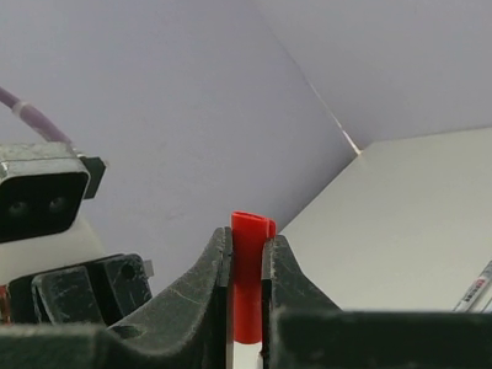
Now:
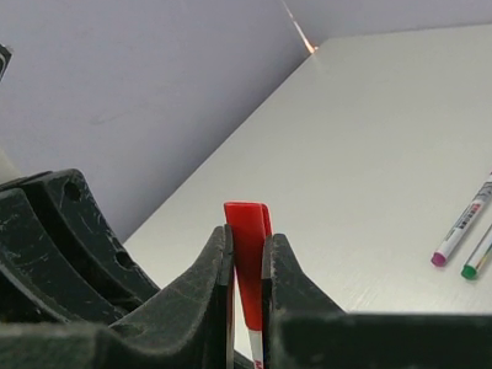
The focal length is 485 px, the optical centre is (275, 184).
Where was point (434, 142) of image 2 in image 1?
[453, 228]
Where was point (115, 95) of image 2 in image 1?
[185, 193]
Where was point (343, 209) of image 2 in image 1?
[372, 288]
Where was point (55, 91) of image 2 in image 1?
[137, 190]
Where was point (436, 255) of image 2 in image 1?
hidden
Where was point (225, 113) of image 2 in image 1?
[280, 209]
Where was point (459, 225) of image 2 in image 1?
[465, 298]
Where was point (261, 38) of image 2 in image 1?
[312, 143]
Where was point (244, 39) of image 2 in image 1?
[297, 145]
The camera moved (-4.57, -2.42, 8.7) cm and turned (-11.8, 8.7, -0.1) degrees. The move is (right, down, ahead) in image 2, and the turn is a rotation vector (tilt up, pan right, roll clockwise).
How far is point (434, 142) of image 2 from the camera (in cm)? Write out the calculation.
Same point in image 1: (453, 228)
Lens distortion: small
With the camera's turn undone = (453, 228) rotated by (11.8, -8.7, 0.1) degrees = (373, 128)
Shift in x = 373 − 434 = -61 px
Pixels from centre = 373 − 275 = 98 px
Depth = (focal length × move right − pixels from centre × move ahead) / shift = (485 × (-4.57) − 98 × 8.7) / (-61) = (-2216.45 − 852.6) / (-61) = -3069.05 / (-61) = 50.3 cm
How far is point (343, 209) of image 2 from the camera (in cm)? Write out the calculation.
Same point in image 1: (372, 288)
Lens distortion: small
With the camera's turn undone = (372, 288) rotated by (11.8, -8.7, 0.1) degrees = (295, 186)
Shift in x = 295 − 343 = -48 px
Pixels from centre = 295 − 275 = 20 px
Depth = (focal length × move right − pixels from centre × move ahead) / shift = (485 × (-4.57) − 20 × 8.7) / (-48) = (-2216.45 − 174) / (-48) = -2390.45 / (-48) = 49.8 cm
